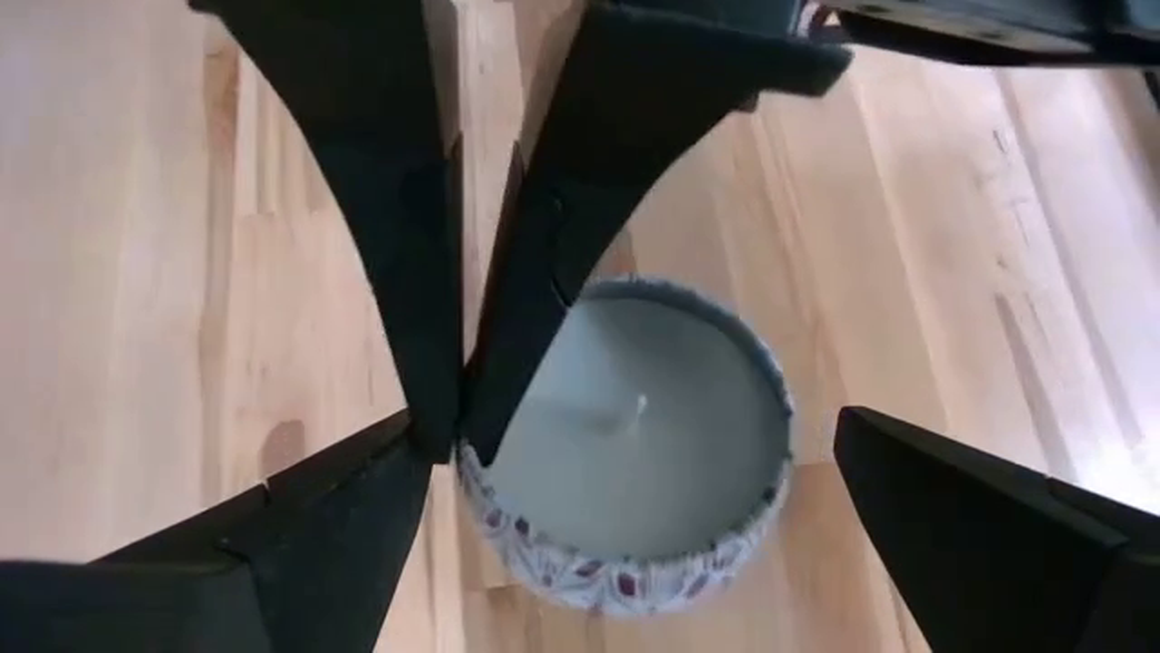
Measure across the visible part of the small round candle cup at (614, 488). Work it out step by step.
Real size ≈ 4.7 cm
Opposite edges: (532, 590), (746, 327)
Apparent size = sqrt((746 - 532)^2 + (590 - 327)^2) = 339 px
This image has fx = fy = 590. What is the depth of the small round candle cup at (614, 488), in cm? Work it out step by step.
Depth = focal length * real size / apparent size = 590 * 4.7 / 339 = 8.2 cm
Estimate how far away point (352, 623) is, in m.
0.078
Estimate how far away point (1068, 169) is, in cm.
29.1
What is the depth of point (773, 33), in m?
0.046
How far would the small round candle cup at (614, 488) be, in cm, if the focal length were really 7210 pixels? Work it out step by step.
Depth = focal length * real size / apparent size = 7210 * 4.7 / 339 = 100.0 cm
